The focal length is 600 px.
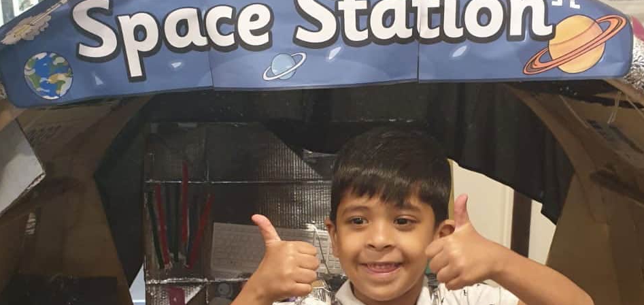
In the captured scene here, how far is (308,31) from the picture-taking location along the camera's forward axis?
79 cm

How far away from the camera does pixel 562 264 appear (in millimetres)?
1569

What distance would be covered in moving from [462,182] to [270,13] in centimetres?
139

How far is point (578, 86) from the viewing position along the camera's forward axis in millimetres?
1013

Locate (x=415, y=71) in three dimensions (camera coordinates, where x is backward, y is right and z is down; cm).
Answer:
(-81, 13, -11)

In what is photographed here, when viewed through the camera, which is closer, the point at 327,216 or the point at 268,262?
the point at 268,262

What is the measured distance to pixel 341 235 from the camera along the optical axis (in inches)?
32.1

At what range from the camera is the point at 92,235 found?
1.67 metres

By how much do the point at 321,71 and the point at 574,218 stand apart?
3.35 ft

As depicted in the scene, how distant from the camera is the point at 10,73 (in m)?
0.80

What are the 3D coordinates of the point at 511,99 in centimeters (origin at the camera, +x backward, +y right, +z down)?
(-148, 47, -13)

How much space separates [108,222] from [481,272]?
4.02ft

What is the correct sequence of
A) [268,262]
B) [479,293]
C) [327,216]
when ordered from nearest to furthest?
[268,262] < [479,293] < [327,216]

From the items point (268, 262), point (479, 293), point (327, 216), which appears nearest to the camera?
point (268, 262)

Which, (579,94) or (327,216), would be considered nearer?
(579,94)

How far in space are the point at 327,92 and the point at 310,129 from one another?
0.35ft

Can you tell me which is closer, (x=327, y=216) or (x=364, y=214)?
(x=364, y=214)

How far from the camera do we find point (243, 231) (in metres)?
1.56

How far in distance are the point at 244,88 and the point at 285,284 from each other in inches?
10.2

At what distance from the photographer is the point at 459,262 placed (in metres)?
0.72

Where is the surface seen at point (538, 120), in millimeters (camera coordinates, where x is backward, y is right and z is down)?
(-1522, 548, -82)

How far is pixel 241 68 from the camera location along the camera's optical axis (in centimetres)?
79

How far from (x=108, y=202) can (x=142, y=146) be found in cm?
19
